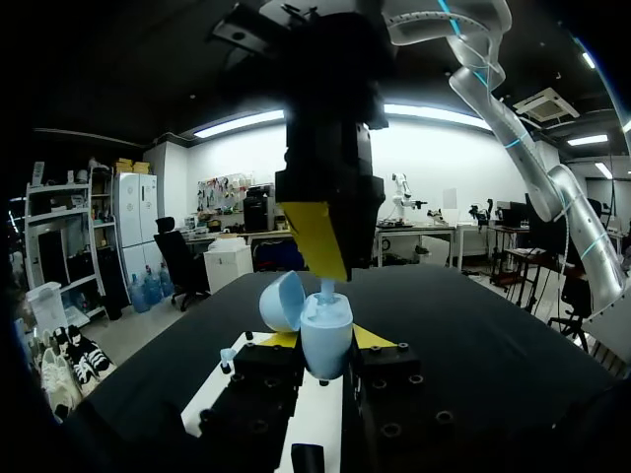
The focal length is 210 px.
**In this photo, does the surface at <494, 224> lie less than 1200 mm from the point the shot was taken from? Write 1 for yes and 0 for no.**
0

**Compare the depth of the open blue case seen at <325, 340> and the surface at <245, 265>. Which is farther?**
The surface at <245, 265>, by depth.

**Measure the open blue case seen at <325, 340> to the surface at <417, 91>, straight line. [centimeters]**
About 311 cm apart.

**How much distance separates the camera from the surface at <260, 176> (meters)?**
It's 3.05 m away.

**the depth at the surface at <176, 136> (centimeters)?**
260 cm or so.

